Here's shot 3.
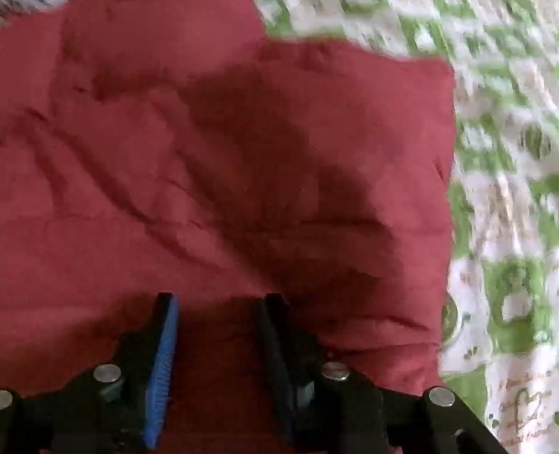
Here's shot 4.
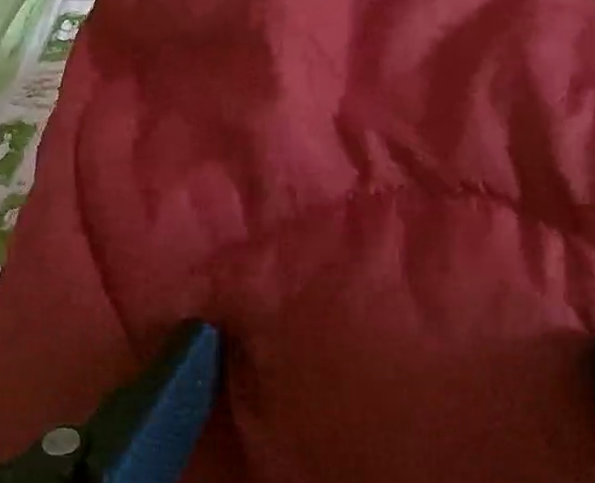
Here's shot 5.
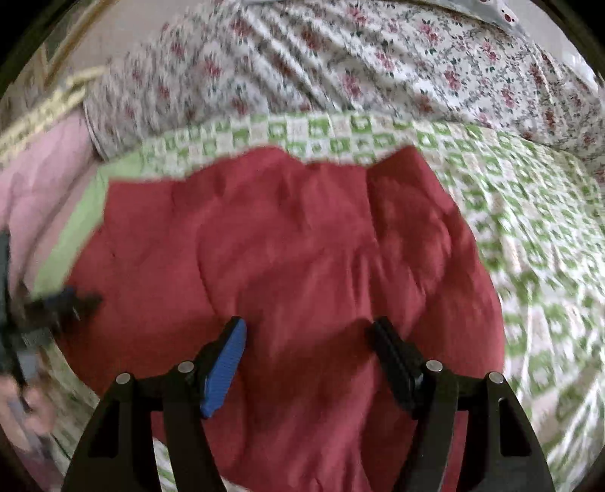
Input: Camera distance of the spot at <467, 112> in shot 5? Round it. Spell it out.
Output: Twelve inches
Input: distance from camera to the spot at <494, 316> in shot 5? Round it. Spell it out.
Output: Four inches
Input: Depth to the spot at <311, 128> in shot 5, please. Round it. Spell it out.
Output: Sixteen inches
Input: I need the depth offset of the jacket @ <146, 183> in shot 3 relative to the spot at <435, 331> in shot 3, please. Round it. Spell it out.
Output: One inch
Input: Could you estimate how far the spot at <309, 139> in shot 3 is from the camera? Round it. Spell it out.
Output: Five inches
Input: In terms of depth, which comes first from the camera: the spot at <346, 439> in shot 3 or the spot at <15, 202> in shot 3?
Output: The spot at <346, 439> in shot 3
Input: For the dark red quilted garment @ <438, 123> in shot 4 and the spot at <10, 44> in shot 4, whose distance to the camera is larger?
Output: The spot at <10, 44> in shot 4
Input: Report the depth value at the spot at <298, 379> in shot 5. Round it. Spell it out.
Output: Four inches
